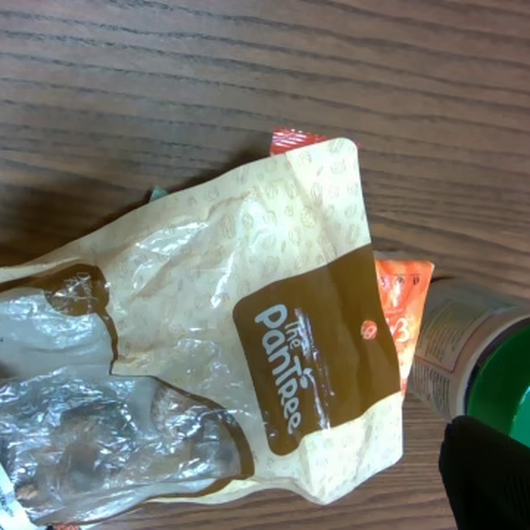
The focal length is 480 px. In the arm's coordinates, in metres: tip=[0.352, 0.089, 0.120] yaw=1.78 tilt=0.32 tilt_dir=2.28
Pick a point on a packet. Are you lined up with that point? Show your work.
Packet: at (168, 355)
Going straight down, the gripper lands at: (153, 304)
Gap right in the image ~ 0.004 m
Gap up in the image ~ -0.019 m
Image right, in the arm's axes = (cos(yaw), sin(yaw)) = (cos(1.78), sin(1.78)) = (-0.208, 0.978)
Image up, in the arm's axes = (-sin(yaw), cos(yaw)) = (-0.978, -0.208)
Move = gap right * image right + gap up * image up = 0.004 * (-0.208, 0.978) + (-0.019) * (-0.978, -0.208) = (0.018, 0.008) m
Target = tip + move = (0.352, 0.089) + (0.018, 0.008) = (0.370, 0.097) m
Length of the move = sqrt(0.018**2 + 0.008**2) = 0.01970 m
Lined up (within 0.02 m)? 0.01970 < 0.02, so yes
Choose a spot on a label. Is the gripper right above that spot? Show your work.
Label: at (315, 337)
Going straight down, the gripper lands at: (153, 304)
Gap right in the image ~ 0.061 m
Gap up in the image ~ -0.018 m
Image right, in the arm's axes = (cos(yaw), sin(yaw)) = (cos(1.78), sin(1.78)) = (-0.208, 0.978)
Image up, in the arm's axes = (-sin(yaw), cos(yaw)) = (-0.978, -0.208)
Move = gap right * image right + gap up * image up = 0.061 * (-0.208, 0.978) + (-0.018) * (-0.978, -0.208) = (0.005, 0.063) m
Target = tip + move = (0.352, 0.089) + (0.005, 0.063) = (0.357, 0.152) m
Length of the move = sqrt(0.005**2 + 0.063**2) = 0.063 m
Lined up (within 0.02 m)? 0.063 >= 0.02, so no
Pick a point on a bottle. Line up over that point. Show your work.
Bottle: at (516, 368)
Going straight down, the gripper lands at: (153, 304)
Gap right in the image ~ 0.134 m
Gap up in the image ~ -0.029 m
Image right, in the arm's axes = (cos(yaw), sin(yaw)) = (cos(1.78), sin(1.78)) = (-0.208, 0.978)
Image up, in the arm's axes = (-sin(yaw), cos(yaw)) = (-0.978, -0.208)
Move = gap right * image right + gap up * image up = 0.134 * (-0.208, 0.978) + (-0.029) * (-0.978, -0.208) = (0.000, 0.137) m
Target = tip + move = (0.352, 0.089) + (0.000, 0.137) = (0.352, 0.226) m
Length of the move = sqrt(0.000**2 + 0.137**2) = 0.137 m
Lined up before moving (within 0.02 m)? 0.137 >= 0.02, so no
